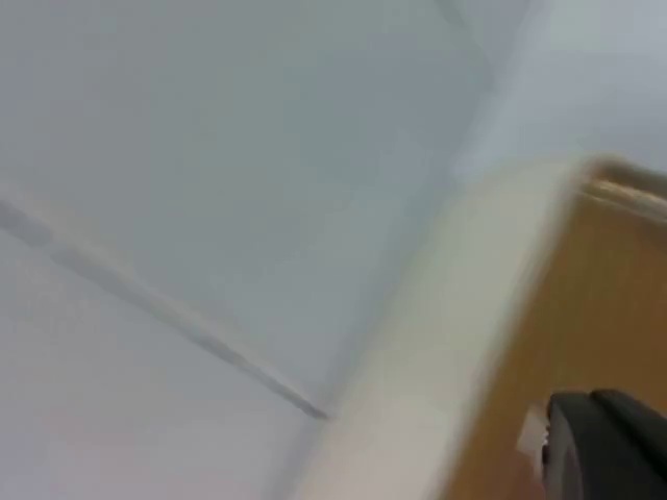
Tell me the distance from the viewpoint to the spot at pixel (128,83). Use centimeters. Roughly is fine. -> The camera is 42 cm from the spot at pixel (128,83).
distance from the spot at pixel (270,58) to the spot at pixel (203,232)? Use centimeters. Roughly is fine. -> About 14 cm, straight-line.
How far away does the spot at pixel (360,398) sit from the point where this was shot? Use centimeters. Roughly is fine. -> I'd say 61 cm.
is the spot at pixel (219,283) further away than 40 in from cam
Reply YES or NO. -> NO
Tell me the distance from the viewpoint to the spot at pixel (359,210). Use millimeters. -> The depth is 595 mm.
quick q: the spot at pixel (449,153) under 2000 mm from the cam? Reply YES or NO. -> YES
